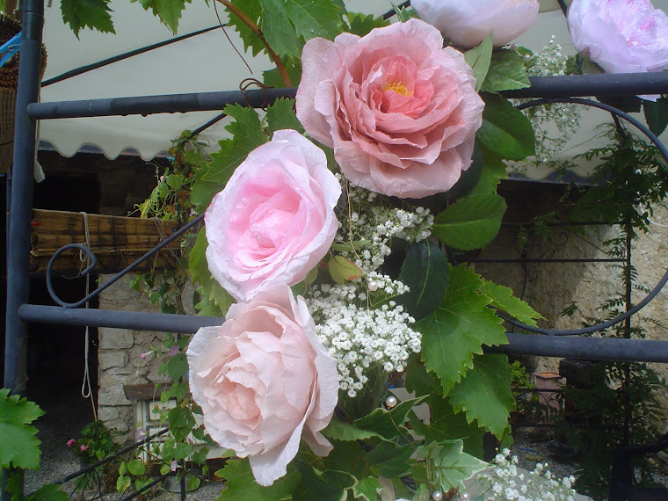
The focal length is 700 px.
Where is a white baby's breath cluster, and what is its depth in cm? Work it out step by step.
Position in the image: (368, 294)
Opposite edges: (352, 396), (381, 198)
Size in the image = √((381 - 352)² + (396 - 198)²) = 200 px
Real size ≈ 17.1 cm
Depth = focal length · real size / size in the image = 700 · 17.1 / 200 = 59.9 cm
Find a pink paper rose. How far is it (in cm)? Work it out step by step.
Position in the image: (265, 382)
Opposite edges: (256, 296), (275, 479)
Size in the image = √((275 - 256)² + (479 - 296)²) = 184 px
Real size ≈ 14.4 cm
Depth = focal length · real size / size in the image = 700 · 14.4 / 184 = 54.8 cm
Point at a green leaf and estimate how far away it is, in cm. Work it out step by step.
Position in the image: (459, 328)
Opposite edges: (443, 394), (476, 273)
Size in the image = √((476 - 443)² + (394 - 273)²) = 125 px
Real size ≈ 10.9 cm
Depth = focal length · real size / size in the image = 700 · 10.9 / 125 = 61.0 cm
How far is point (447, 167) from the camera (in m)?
0.590
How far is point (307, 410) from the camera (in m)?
0.540
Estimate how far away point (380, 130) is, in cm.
58.4
